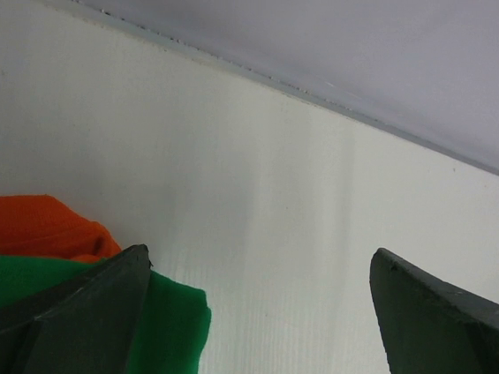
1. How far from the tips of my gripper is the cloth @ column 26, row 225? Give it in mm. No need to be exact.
85
